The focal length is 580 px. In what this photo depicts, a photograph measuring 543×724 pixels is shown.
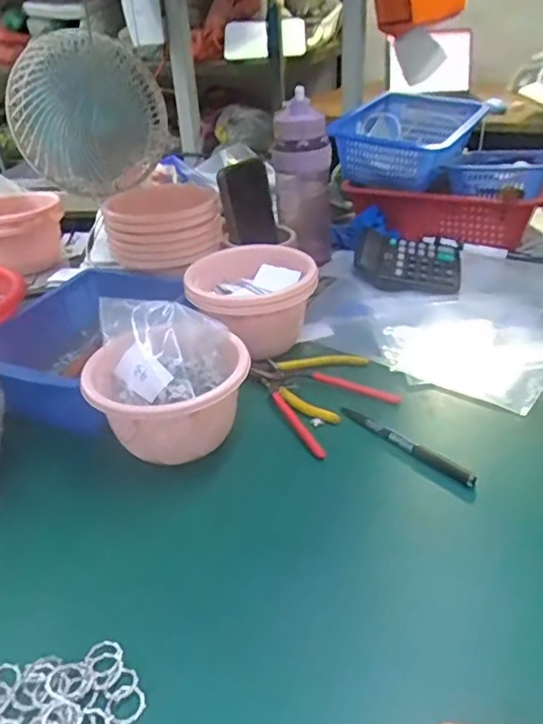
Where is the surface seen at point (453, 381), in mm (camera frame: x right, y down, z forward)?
(195, 21, 627)

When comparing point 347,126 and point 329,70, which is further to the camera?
point 329,70

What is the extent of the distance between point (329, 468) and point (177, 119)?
869mm

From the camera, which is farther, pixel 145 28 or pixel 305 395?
pixel 145 28

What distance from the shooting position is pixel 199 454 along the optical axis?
1.777 ft

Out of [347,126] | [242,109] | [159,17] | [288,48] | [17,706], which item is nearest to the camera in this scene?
[17,706]

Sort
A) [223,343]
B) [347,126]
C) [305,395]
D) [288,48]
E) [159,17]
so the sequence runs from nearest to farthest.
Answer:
[223,343], [305,395], [347,126], [159,17], [288,48]

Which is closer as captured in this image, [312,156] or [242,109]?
[312,156]

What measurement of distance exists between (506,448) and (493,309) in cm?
26.1

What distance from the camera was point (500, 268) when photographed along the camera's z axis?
0.872 metres

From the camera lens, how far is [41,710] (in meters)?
0.349

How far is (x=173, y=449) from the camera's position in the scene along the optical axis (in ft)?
1.725

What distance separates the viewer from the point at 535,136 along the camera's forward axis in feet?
6.317

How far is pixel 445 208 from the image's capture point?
0.900 metres

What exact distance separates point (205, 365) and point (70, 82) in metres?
0.510

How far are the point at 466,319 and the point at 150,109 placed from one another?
0.573 m

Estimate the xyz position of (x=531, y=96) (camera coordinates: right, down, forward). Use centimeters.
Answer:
(86.4, -88.1, 195.6)

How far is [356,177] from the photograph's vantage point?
94.1 cm

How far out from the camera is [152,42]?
3.517 ft

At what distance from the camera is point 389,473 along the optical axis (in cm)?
52.7

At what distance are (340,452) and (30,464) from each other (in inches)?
11.69

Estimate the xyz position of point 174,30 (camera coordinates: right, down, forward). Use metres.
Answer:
(-0.170, -0.584, 1.036)

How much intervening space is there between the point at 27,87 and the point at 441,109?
0.714m
